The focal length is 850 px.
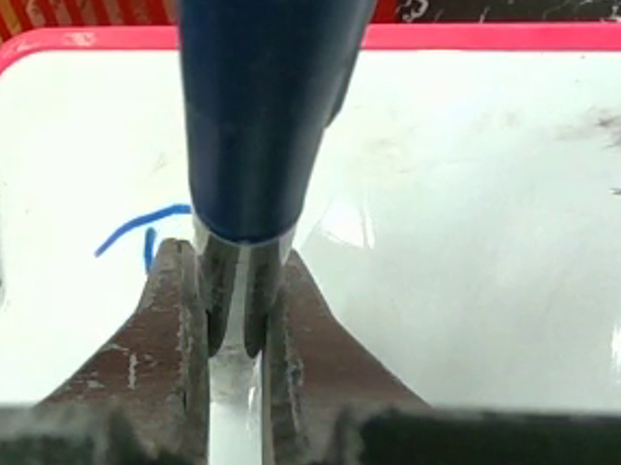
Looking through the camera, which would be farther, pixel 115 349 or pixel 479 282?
pixel 479 282

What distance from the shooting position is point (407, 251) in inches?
7.26

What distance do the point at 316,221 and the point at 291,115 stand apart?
12.7cm

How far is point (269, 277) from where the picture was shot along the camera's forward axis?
103 mm

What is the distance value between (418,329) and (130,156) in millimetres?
81

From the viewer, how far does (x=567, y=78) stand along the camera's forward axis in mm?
179

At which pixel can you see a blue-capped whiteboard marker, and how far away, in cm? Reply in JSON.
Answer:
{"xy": [267, 46], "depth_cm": 5.3}

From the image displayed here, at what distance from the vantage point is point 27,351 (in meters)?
0.21

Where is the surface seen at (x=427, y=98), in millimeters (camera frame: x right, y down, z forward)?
(25, -29, 185)

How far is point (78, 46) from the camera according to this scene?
8.24 inches

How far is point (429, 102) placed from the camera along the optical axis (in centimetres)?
18.5

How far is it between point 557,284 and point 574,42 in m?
0.05

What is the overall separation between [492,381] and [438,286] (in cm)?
2.2

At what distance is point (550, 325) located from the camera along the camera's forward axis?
17.7 centimetres

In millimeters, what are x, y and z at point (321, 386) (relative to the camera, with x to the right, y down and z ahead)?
(1, 16, 88)

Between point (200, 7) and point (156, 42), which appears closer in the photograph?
point (200, 7)

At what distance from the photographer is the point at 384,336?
7.25 inches

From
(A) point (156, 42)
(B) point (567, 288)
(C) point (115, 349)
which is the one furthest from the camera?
(A) point (156, 42)
